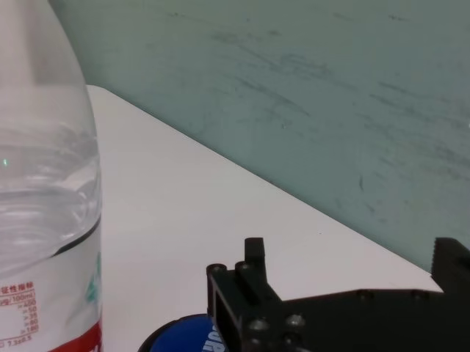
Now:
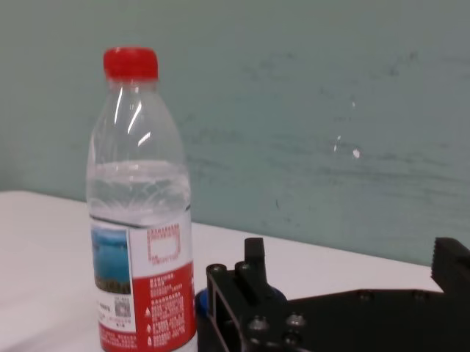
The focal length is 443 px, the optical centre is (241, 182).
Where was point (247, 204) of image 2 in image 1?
[321, 170]
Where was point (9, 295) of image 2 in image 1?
out of view
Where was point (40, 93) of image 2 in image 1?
out of view
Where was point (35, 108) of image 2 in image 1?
out of view
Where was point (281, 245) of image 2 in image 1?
[350, 242]
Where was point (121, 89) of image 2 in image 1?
out of view
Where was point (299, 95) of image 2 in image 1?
[436, 26]
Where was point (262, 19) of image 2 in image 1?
out of view
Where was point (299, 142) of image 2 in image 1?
[417, 103]
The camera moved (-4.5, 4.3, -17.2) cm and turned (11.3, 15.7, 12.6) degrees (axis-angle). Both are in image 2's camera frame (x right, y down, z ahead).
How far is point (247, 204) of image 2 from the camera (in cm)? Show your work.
In image 1: (321, 170)
Lens distortion: small
Corrected for the turn = (321, 170) rotated by (-11.3, -15.7, -12.6) degrees = (205, 254)
Parallax in y = 254 - 204 = 50 px
Pixels from centre = 254 - 182 = 72 px
Depth = (focal length · move down - pixels from centre · move ahead) / parallax = (443 · 4.3 - 72 · (-17.2)) / 50 = (1904.9 - (-1238.4)) / 50 = 3143.3 / 50 = 62.9 cm
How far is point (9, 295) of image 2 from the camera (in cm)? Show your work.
In image 1: out of view, so can't triangulate
Depth ≈ 45.2 cm
